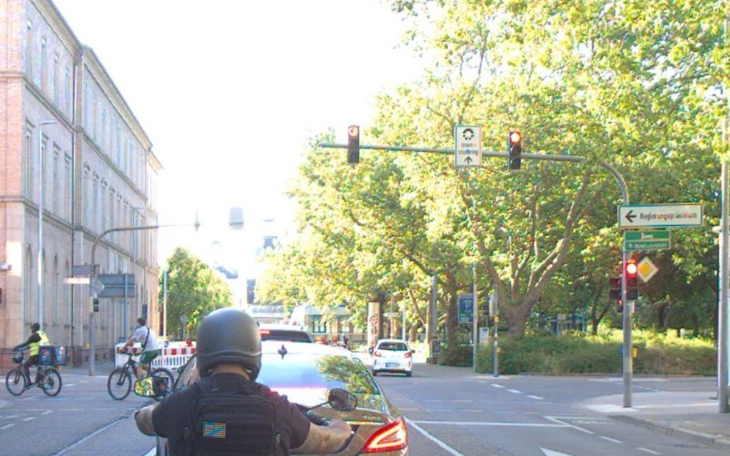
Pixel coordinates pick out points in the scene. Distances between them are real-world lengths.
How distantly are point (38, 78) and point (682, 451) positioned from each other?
37204 millimetres

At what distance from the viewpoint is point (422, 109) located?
5450 cm

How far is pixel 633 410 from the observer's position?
28821 millimetres

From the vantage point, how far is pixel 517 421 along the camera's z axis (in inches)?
985

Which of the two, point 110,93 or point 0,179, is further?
point 110,93

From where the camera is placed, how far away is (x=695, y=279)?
63.5 meters

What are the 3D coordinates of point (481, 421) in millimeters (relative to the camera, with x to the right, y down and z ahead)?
(2133, 3375, 24893)

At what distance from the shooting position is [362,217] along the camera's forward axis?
7267 centimetres

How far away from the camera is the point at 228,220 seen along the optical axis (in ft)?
170

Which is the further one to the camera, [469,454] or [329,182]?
[329,182]

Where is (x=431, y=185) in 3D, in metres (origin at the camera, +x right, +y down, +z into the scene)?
(2.89, -1.78, 60.30)

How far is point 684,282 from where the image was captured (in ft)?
209

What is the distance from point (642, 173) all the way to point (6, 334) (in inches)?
940

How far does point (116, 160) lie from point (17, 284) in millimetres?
27587

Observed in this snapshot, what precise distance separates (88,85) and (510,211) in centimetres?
2103

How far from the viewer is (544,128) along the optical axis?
50039mm

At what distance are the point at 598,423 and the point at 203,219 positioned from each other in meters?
29.2

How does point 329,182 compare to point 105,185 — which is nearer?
point 105,185

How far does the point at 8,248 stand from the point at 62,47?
1232 centimetres

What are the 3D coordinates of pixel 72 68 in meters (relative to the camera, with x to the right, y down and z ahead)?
(-12.95, -6.72, 60.41)

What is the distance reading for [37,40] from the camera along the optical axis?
5109cm

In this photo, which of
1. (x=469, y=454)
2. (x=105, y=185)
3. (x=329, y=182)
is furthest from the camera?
(x=329, y=182)

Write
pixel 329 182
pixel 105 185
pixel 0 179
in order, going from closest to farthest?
pixel 0 179, pixel 105 185, pixel 329 182
